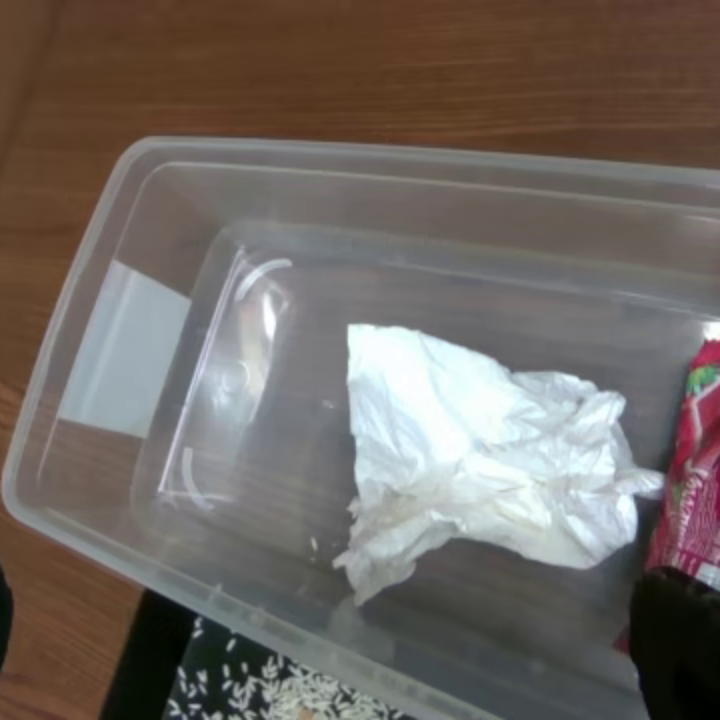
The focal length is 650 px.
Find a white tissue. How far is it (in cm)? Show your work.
Location: (493, 463)
Opposite edges: (356, 463), (660, 481)
Size in pixels = √((660 - 356)² + (481 - 463)²) = 305 px
Real size ≈ 12.2 cm
Depth = focal length × real size / size in pixels = 650 × 12.2 / 305 = 26.0 cm
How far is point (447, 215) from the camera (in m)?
0.284
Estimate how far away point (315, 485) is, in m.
0.339
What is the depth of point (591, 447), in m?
0.257
